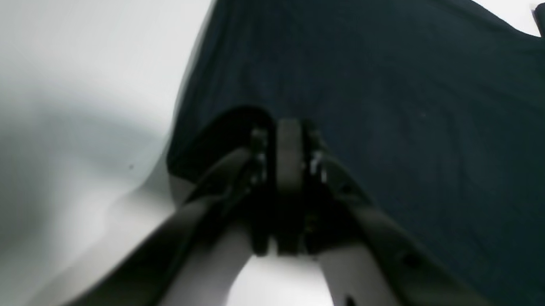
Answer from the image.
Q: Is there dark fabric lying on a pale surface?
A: Yes, there is.
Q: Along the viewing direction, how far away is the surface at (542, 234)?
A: 282 millimetres
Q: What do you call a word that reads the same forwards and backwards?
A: A word that reads the same in both directions is called a palindrome.
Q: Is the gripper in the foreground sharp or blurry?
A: Blurry
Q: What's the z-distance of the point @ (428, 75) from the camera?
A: 300 millimetres
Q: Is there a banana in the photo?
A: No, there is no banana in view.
